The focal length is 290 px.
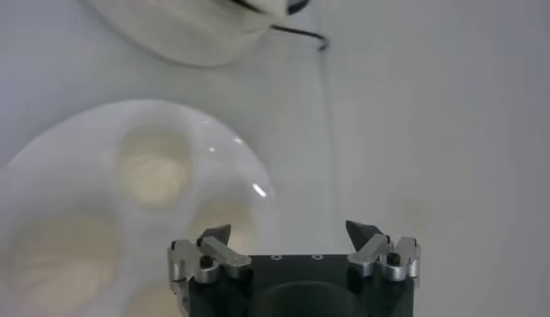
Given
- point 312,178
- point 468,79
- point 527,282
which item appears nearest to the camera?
point 527,282

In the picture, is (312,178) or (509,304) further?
(312,178)

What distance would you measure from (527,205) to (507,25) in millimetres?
238

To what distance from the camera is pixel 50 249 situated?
24.9cm

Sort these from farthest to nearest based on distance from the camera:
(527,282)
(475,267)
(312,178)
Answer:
1. (312,178)
2. (475,267)
3. (527,282)

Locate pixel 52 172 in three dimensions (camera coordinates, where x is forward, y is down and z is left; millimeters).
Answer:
(257, 13, 202)

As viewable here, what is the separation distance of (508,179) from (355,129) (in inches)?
9.52

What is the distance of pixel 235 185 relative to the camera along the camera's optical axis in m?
0.39

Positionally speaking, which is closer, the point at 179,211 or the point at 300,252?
the point at 179,211

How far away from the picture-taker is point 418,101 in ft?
1.48

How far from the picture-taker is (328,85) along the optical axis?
0.59 m

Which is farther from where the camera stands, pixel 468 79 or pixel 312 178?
pixel 312 178

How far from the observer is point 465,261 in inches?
14.78

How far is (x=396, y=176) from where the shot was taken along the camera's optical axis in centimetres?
46.1

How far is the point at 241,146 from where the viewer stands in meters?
0.39

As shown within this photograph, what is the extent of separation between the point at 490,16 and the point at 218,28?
1.258 ft

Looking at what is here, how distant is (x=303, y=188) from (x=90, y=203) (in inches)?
12.09

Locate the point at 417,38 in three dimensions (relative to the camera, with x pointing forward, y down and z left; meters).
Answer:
(0.466, -0.197, -0.235)

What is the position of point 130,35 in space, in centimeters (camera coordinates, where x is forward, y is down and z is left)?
(33.0, -14.2, 16.7)

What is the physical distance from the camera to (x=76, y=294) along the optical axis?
10.07 inches

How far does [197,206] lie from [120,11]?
23.0 centimetres

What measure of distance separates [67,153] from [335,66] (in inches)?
19.24

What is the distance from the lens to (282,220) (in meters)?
0.44
